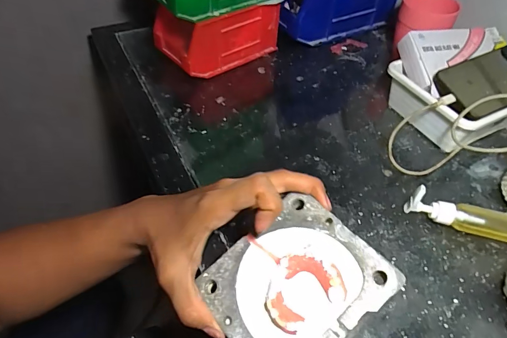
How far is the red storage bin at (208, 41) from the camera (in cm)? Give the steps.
Opposite edges: (153, 42), (277, 40)
Real size ≈ 19.0 cm
Size in pixels = √((277 − 153)² + (42 − 40)²) = 124 px
Focal length ≈ 360 px
Distance = focal length × real size ÷ size in pixels = 360 × 19.0 ÷ 124 = 55.2 cm
